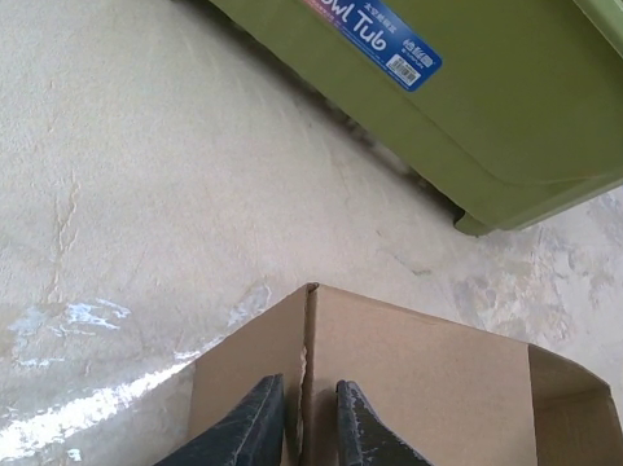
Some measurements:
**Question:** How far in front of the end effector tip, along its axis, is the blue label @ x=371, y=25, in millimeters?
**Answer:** 201 millimeters

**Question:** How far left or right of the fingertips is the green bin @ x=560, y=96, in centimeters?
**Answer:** 12.4 centimeters to the right

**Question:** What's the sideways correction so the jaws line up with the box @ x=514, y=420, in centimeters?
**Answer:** 7.7 centimeters to the right

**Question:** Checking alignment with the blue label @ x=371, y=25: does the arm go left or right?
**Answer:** right

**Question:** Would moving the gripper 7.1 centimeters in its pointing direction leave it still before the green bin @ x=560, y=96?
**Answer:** yes

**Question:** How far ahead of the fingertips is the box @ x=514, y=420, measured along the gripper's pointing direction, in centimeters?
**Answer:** 1.6 centimeters

